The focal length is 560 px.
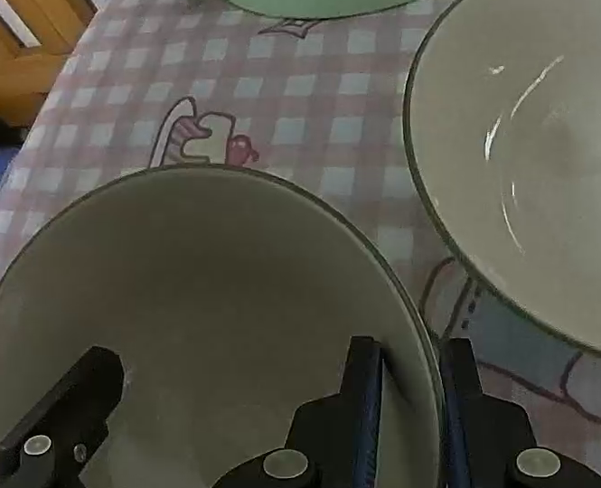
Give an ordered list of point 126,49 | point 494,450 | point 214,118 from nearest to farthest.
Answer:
point 494,450
point 214,118
point 126,49

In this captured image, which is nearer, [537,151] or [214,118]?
[537,151]

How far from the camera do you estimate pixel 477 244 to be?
0.385ft

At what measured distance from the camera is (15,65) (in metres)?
0.64

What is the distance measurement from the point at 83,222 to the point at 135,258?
0.055 ft

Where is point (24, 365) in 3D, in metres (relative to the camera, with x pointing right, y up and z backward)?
(-0.078, -0.034, -0.140)

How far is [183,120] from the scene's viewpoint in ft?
0.80

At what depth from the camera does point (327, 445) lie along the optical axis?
8.7cm

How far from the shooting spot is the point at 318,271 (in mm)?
124

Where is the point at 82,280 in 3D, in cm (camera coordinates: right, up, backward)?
(-6.0, -1.0, -14.4)

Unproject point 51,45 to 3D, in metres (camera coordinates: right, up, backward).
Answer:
(-0.306, 0.227, -0.590)

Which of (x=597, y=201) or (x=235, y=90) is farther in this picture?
(x=235, y=90)

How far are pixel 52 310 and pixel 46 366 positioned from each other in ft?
0.05

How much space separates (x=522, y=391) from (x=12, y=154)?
2.560 feet

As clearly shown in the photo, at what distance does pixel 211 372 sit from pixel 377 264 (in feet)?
0.21

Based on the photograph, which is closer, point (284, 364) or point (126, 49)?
point (284, 364)

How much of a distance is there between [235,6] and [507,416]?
24.7cm

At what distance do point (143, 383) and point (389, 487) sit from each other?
0.267 ft

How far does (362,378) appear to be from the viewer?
4.01 inches

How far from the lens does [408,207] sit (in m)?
0.20

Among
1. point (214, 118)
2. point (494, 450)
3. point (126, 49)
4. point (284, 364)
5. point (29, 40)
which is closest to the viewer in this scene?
point (494, 450)

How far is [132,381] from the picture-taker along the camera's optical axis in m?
0.15

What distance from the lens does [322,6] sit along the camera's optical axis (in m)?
0.24
